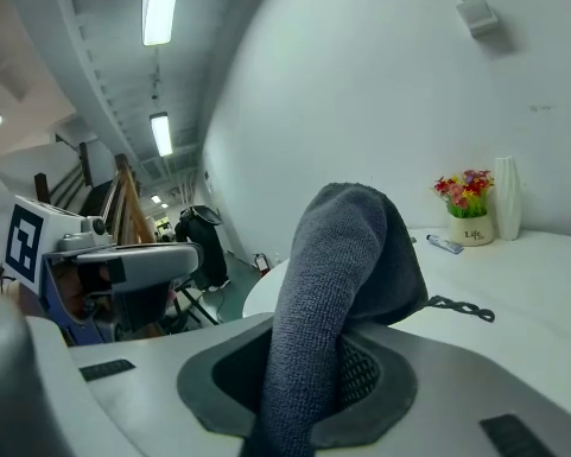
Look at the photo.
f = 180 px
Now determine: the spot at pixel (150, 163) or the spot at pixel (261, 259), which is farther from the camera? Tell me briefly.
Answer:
The spot at pixel (150, 163) is deeper.
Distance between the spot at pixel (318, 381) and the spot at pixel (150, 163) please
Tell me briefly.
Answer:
Around 13.4 feet.
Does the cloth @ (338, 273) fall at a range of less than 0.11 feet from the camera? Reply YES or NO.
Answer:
NO
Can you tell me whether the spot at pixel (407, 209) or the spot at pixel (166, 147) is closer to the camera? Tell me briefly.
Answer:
The spot at pixel (407, 209), it seems.
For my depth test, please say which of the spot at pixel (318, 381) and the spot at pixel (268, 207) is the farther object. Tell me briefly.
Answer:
the spot at pixel (268, 207)
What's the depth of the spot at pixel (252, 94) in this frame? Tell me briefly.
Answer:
Maybe 3.6 feet.
